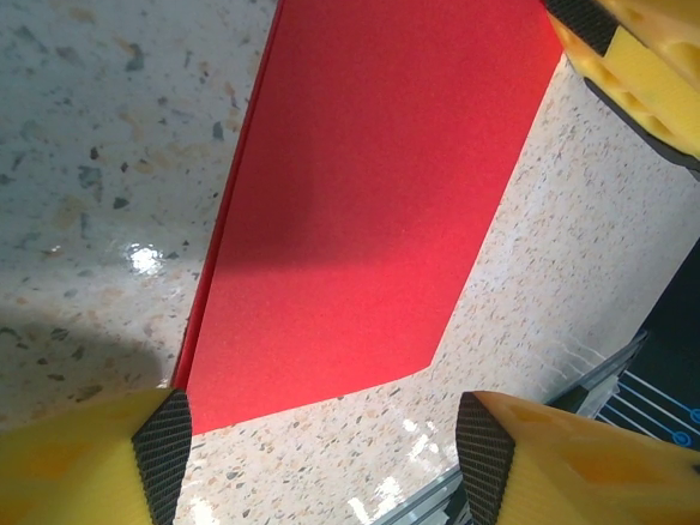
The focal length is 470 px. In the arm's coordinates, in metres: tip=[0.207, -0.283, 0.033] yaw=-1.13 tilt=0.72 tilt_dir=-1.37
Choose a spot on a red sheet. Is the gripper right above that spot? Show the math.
Red sheet: at (408, 66)
Going straight down, the gripper lands at: (257, 343)
Gap right in the image ~ 0.043 m
Gap up in the image ~ 0.055 m
Image right, in the arm's axes = (cos(yaw), sin(yaw)) = (cos(-1.13), sin(-1.13)) = (0.427, -0.904)
Image up, in the arm's axes = (-sin(yaw), cos(yaw)) = (0.904, 0.427)
Move = gap right * image right + gap up * image up = 0.043 * (0.427, -0.904) + 0.055 * (0.904, 0.427) = (0.068, -0.015) m
Goal = tip + move = (0.207, -0.283) + (0.068, -0.015) = (0.275, -0.298) m
Length of the move = sqrt(0.068**2 + (-0.015)**2) = 0.070 m
Lined up (within 0.02 m)? 0.070 >= 0.02, so no
